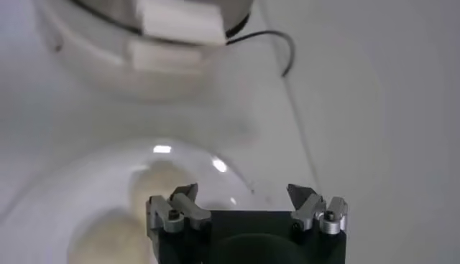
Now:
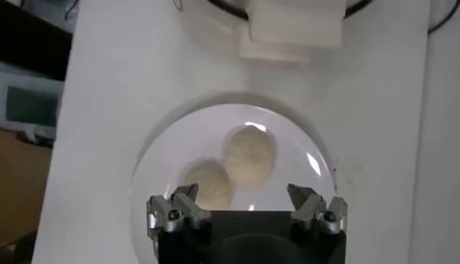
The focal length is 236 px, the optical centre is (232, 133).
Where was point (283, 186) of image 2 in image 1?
hidden
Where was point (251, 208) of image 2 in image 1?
hidden
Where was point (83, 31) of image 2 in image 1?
out of view
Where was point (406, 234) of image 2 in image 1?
hidden
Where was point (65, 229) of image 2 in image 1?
out of view
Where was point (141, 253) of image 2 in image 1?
out of view
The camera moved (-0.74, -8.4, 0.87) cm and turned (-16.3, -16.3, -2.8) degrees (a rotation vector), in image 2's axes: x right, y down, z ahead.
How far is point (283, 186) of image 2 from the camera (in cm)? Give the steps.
In image 1: hidden, so can't triangulate
Estimated depth: about 35.5 cm
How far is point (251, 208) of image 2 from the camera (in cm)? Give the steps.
In image 1: hidden, so can't triangulate
Estimated depth: about 35.1 cm
